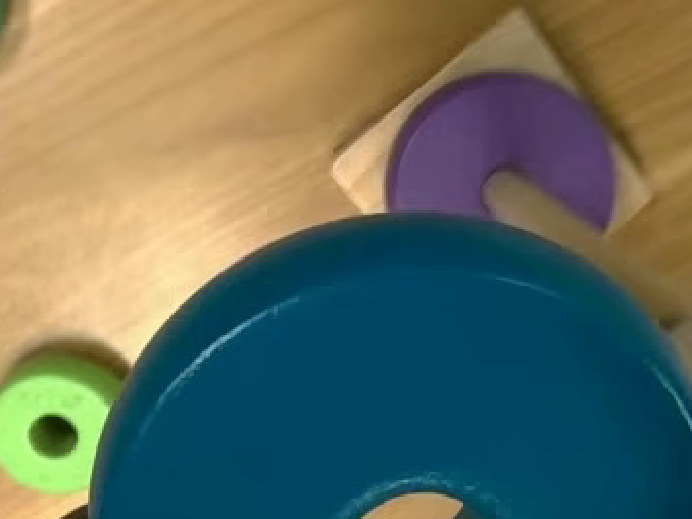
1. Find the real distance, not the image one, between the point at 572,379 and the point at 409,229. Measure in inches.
0.8 in
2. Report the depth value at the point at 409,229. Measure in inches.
3.0 in
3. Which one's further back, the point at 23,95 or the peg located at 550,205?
the point at 23,95
